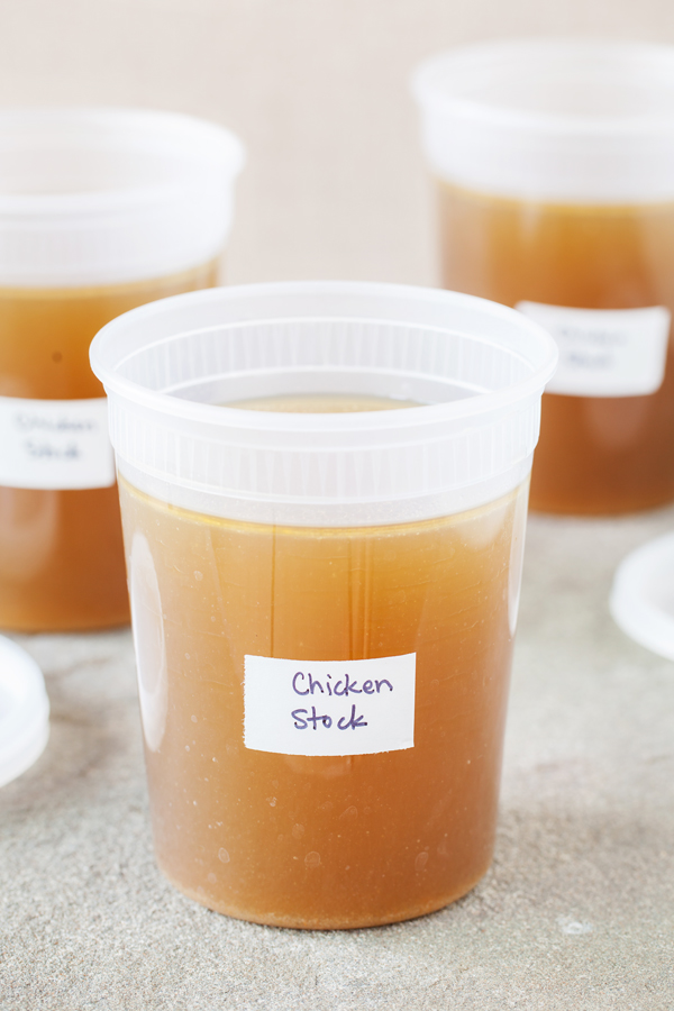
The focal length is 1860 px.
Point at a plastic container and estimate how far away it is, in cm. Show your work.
Position in the image: (325, 584)
Endpoints: (325, 283), (325, 926)
Span in the image = 926 - 283 = 643 px
Physical span ≈ 16.4 cm
Depth = focal length · physical span / span in the image = 1860 · 16.4 / 643 = 47.4 cm
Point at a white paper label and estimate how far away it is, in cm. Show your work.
Position in the image: (329, 704)
Endpoints: (246, 707), (412, 704)
Span in the image = √((412 - 246)² + (707 - 704)²) = 166 px
Physical span ≈ 4.2 cm
Depth = focal length · physical span / span in the image = 1860 · 4.2 / 166 = 47.1 cm
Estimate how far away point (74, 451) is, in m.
0.623
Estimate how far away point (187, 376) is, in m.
0.530
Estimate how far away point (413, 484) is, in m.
0.455
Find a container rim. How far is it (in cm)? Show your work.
Position in the image: (322, 419)
Endpoints: (93, 358), (555, 358)
Span in the image = 555 - 93 = 462 px
Physical span ≈ 11.4 cm
Depth = focal length · physical span / span in the image = 1860 · 11.4 / 462 = 45.9 cm
